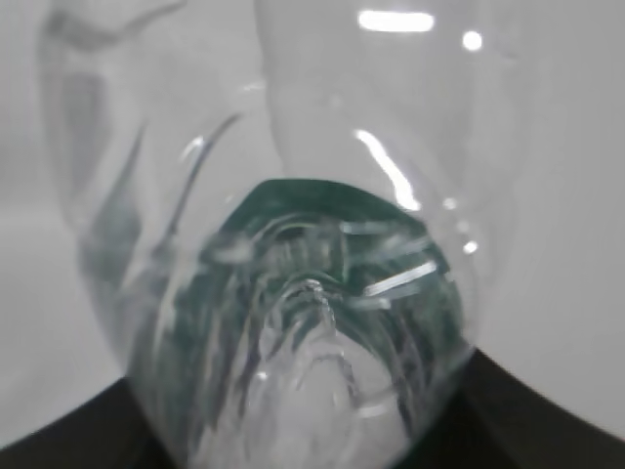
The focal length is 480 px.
The actual distance between pixel 590,63 and pixel 143,444 is close to 39 centimetres.
Along the camera's viewing axis, pixel 20,390 is 20 centimetres out.
Pixel 590,63 sits 35 centimetres from the camera.
